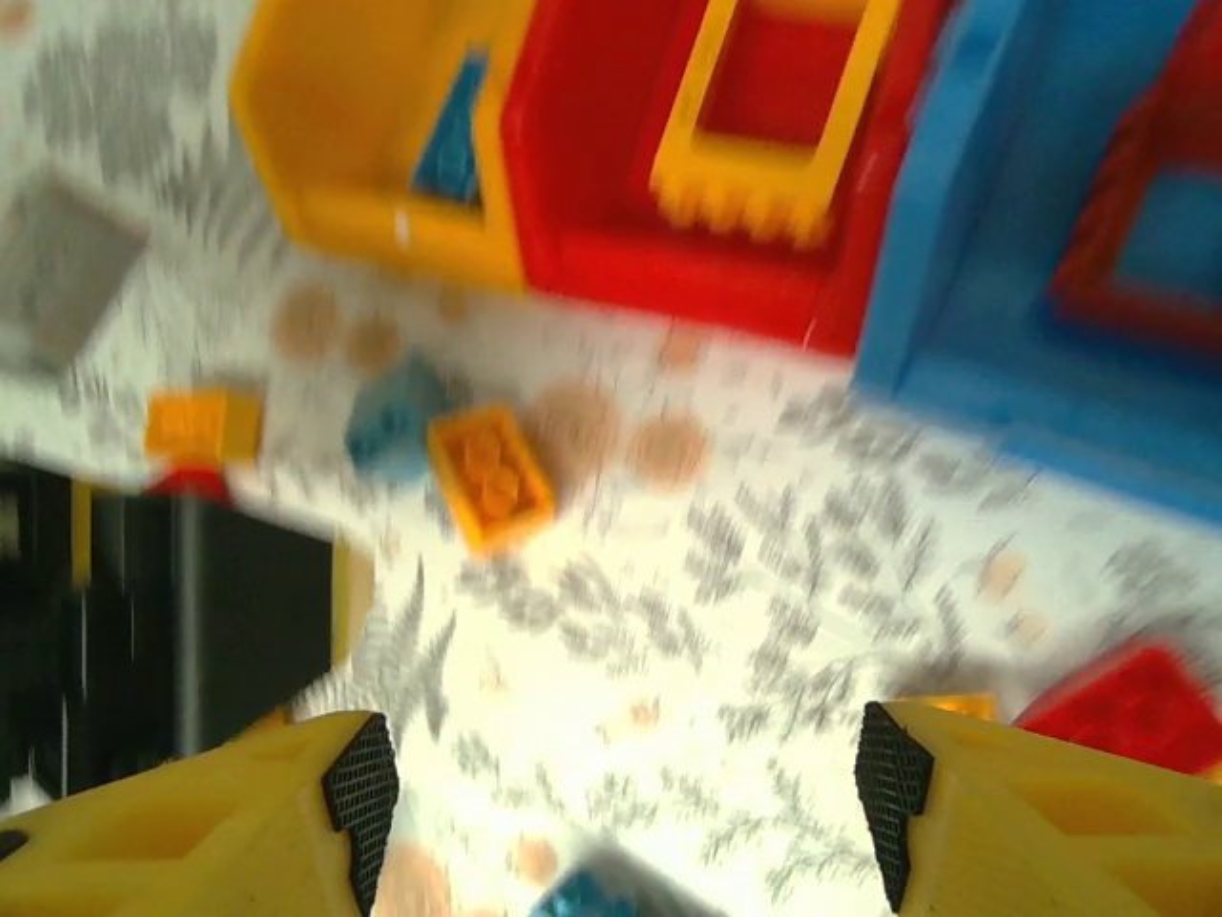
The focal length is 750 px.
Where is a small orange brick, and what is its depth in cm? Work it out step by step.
Pixel: (499, 491)
Edge pixels: (457, 412), (521, 539)
Apparent size = sqrt((521 - 457)^2 + (539 - 412)^2) = 142 px
Physical size: about 5.3 cm
Distance = focal length * physical size / apparent size = 750 * 5.3 / 142 = 28.0 cm
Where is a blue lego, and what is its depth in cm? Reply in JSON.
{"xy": [396, 405], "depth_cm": 28.0}
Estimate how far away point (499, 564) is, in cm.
29.9
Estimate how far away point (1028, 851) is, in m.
0.059
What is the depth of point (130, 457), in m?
0.376
